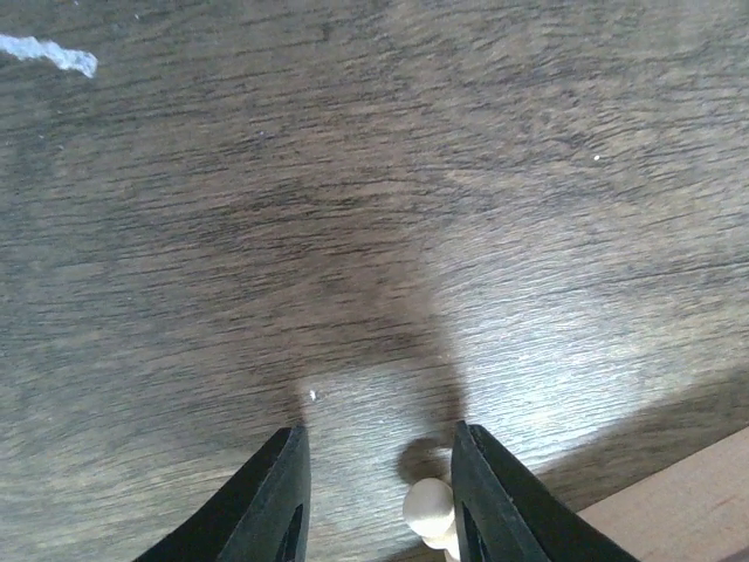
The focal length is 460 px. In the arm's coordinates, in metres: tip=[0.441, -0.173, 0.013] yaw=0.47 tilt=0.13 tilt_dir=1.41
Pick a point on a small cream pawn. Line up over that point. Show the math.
Small cream pawn: at (427, 504)
Spot straight below the gripper: (380, 442)
Offset right in the picture: about 0.008 m
Offset up in the picture: about -0.010 m
Picture right, in the arm's axes = (cos(yaw), sin(yaw)) = (cos(0.47), sin(0.47)) = (0.892, 0.453)
Picture up, in the arm's axes = (-sin(yaw), cos(yaw)) = (-0.453, 0.892)
Move = offset right * picture right + offset up * picture up = 0.008 * (0.892, 0.453) + (-0.010) * (-0.453, 0.892) = (0.012, -0.005) m
Target = tip + move = (0.441, -0.173) + (0.012, -0.005) = (0.453, -0.178) m
Distance to move = sqrt(0.012^2 + (-0.005)^2) = 0.013 m
Lined up to begin with (within 0.02 m)? 0.013 < 0.02, so yes
